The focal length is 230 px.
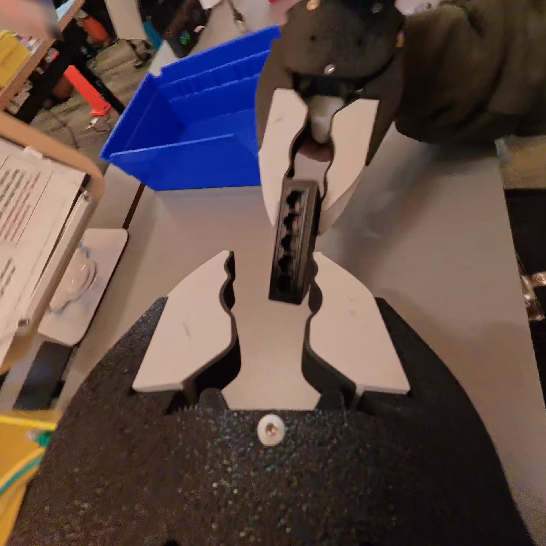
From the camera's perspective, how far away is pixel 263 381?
25.9cm

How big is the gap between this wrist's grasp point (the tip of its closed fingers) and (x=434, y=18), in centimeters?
21.9

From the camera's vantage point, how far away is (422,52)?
182mm

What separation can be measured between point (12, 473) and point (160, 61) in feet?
3.105

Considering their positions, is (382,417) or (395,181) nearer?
(382,417)

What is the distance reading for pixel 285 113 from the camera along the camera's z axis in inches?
6.26

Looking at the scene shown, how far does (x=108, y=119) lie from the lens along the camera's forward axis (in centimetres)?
256.8

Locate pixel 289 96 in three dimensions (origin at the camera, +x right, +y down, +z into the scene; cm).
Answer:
(1.1, -12.1, 15.8)

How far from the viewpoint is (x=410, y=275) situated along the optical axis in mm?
242

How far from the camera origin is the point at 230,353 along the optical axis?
0.230 ft

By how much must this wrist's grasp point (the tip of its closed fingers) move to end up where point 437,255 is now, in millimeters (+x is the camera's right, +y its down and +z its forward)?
(172, -7, 96)

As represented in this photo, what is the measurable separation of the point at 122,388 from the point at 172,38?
0.853m

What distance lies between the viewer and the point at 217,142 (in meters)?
0.292

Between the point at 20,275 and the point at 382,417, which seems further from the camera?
the point at 20,275

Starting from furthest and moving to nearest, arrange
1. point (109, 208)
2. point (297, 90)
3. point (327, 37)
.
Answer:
1. point (109, 208)
2. point (297, 90)
3. point (327, 37)

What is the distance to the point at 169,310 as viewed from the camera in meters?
0.085

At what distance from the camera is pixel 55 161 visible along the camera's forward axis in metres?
0.349

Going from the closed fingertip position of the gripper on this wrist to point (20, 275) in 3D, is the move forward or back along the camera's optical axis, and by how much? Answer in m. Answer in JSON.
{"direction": "forward", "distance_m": 0.153}

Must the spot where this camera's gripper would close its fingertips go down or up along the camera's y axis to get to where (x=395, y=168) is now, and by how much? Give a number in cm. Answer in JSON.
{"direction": "up", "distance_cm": 12.4}

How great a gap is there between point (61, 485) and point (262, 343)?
23.8cm

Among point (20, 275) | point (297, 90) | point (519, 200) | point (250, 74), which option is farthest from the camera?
point (250, 74)

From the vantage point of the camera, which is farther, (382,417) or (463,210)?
(463,210)

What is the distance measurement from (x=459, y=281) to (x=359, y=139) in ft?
0.569

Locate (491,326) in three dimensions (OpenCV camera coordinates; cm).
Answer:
(19.4, 4.8, 20.3)

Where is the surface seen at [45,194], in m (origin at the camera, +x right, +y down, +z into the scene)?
(-0.328, -0.112, 0.329)

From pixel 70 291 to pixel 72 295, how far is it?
0.033ft

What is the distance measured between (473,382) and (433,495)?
0.216m
